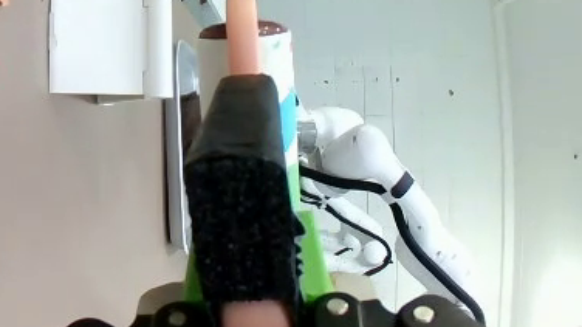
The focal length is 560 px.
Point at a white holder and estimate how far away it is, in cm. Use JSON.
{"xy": [110, 27], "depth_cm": 48.8}
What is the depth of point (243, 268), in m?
0.098
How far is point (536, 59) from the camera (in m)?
3.243
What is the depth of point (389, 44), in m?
4.084
